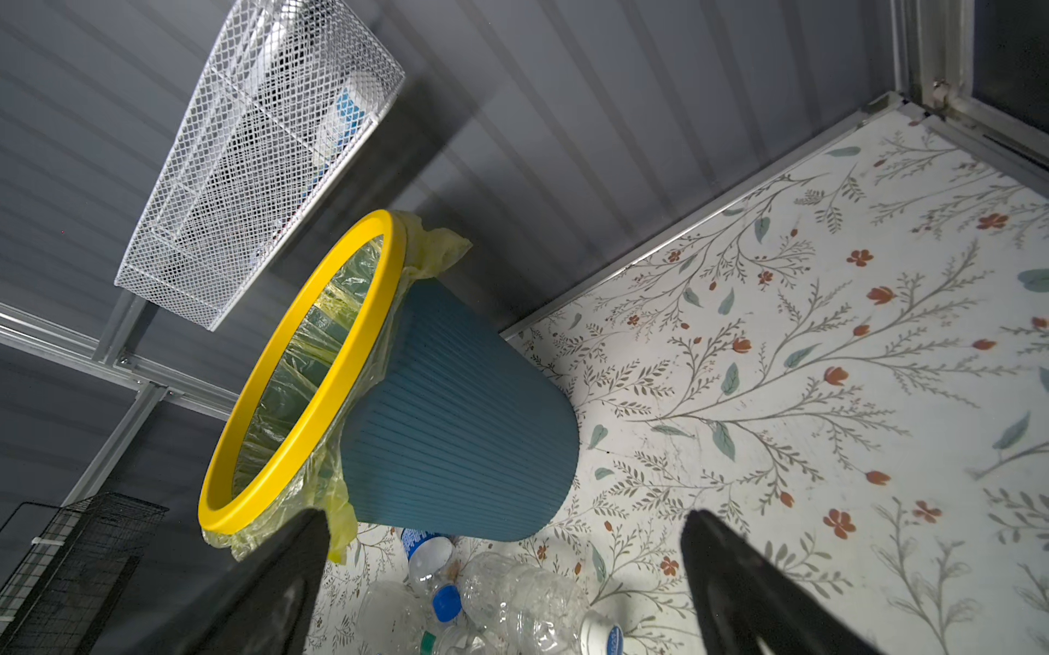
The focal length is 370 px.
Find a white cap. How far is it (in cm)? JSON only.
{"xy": [599, 626], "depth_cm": 29.1}
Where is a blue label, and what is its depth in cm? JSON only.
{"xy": [413, 544], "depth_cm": 46.1}
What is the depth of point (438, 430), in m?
0.290
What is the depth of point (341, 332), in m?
0.451
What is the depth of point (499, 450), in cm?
33.7
